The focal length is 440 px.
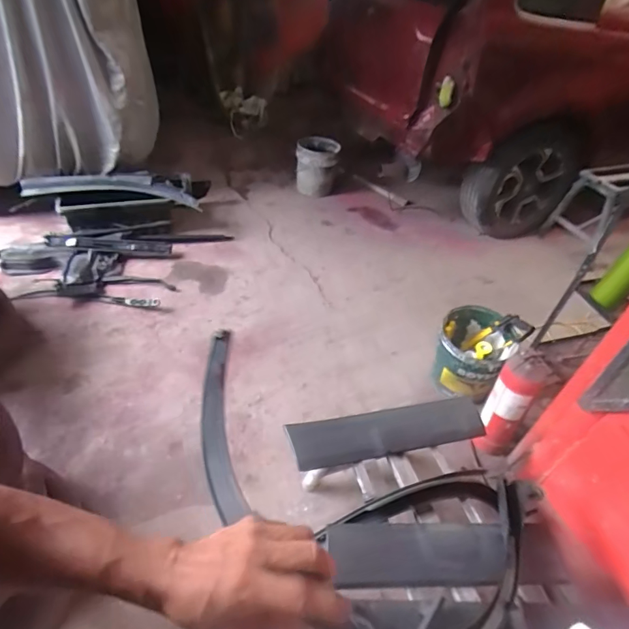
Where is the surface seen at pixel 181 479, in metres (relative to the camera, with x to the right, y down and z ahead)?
(-0.456, 0.569, 1.501)

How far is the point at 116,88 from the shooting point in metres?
2.014

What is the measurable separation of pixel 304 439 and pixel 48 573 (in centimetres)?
88.5

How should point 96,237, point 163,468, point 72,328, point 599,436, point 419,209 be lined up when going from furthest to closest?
point 419,209, point 96,237, point 72,328, point 163,468, point 599,436

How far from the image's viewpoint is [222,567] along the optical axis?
1.138ft

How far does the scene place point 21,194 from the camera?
213.7 centimetres

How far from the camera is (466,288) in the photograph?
225.9 cm

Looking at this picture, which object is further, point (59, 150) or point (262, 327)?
point (59, 150)

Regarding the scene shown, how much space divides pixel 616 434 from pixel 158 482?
4.503 ft

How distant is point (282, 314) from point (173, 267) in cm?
62.2

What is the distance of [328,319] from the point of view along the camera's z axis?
2.063m

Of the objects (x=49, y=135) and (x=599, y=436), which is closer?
(x=599, y=436)

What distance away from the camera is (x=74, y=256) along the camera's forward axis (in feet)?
6.775

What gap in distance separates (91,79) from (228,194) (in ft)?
2.917

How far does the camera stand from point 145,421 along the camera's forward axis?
1.636 m

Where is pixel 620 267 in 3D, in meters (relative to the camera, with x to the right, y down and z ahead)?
(0.866, -0.134, 1.235)

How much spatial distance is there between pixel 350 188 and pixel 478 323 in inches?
52.26

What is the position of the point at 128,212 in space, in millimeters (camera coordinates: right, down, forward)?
(-950, -523, 2236)

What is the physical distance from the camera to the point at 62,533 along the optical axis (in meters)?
0.366

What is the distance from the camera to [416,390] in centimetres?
187.9

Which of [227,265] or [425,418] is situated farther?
[227,265]

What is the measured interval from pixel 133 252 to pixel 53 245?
1.181 ft

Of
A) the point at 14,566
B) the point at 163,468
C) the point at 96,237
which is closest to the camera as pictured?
the point at 14,566
